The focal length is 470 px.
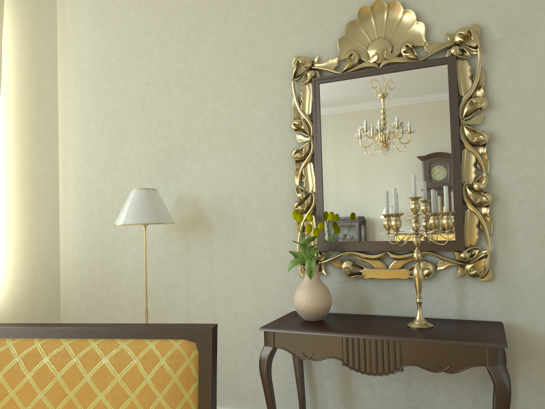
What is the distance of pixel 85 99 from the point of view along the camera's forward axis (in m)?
3.67

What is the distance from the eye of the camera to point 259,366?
7.93 feet

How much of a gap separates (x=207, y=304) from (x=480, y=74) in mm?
2166

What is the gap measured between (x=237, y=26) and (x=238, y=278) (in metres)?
1.67

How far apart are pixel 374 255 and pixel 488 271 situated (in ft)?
1.95

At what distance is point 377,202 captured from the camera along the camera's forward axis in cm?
268

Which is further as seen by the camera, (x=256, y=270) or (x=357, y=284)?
(x=256, y=270)

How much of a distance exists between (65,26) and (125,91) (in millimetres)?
847

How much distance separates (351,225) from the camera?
108 inches

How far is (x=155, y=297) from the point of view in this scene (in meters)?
3.36

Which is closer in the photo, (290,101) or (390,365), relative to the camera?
(390,365)

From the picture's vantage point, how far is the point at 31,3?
12.3ft

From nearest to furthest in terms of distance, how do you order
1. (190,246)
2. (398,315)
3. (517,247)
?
1. (517,247)
2. (398,315)
3. (190,246)

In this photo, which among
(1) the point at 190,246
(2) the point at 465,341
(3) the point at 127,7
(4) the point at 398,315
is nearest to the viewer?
(2) the point at 465,341

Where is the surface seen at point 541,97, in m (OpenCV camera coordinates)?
(1.37, -0.54, 2.41)

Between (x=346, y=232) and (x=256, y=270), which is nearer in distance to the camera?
(x=346, y=232)

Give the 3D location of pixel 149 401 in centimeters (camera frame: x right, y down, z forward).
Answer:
(-25, 41, 98)

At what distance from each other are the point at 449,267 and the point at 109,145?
2.53m

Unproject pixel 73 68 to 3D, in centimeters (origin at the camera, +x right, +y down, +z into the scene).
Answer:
(-157, -107, 373)

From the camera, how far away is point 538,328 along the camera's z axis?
2390 millimetres

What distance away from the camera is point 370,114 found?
2.71 meters

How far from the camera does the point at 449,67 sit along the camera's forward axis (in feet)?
8.32

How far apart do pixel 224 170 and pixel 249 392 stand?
145 cm
